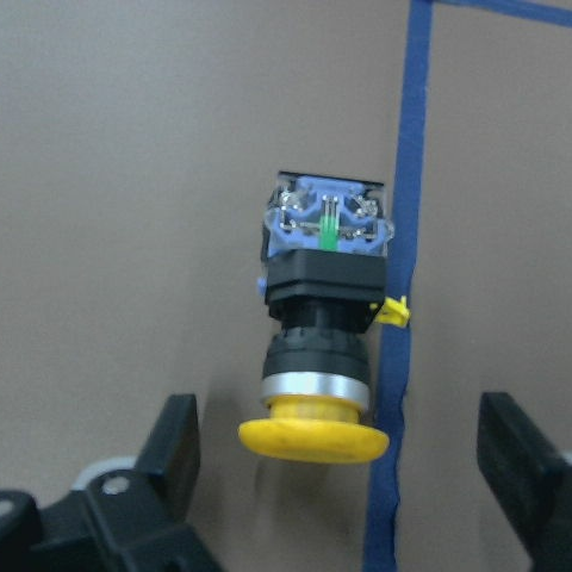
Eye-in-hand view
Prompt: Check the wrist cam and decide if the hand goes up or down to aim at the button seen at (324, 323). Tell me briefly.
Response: It's up.

